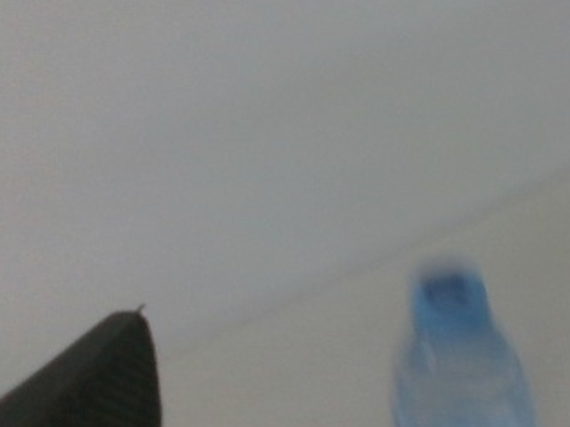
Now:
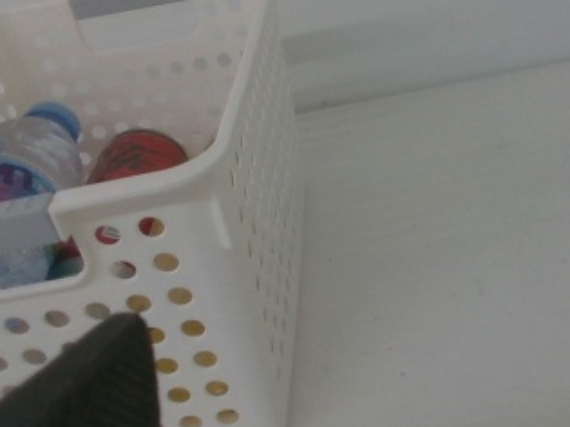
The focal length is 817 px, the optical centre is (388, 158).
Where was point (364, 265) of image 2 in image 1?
out of view
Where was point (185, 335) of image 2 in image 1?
out of view
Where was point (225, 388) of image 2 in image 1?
out of view
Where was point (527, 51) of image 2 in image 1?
hidden
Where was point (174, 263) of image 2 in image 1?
out of view
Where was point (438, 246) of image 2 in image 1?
out of view
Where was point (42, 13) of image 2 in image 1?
out of view
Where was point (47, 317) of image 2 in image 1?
out of view
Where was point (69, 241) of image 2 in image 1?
out of view
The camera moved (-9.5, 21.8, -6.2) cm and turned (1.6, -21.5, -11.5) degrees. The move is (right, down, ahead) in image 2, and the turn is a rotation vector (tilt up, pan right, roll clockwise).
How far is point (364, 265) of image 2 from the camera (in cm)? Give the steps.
In image 1: out of view, so can't triangulate
Depth ≈ 45.2 cm
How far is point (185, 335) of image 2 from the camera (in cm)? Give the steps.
In image 1: out of view, so can't triangulate
Depth ≈ 30.5 cm
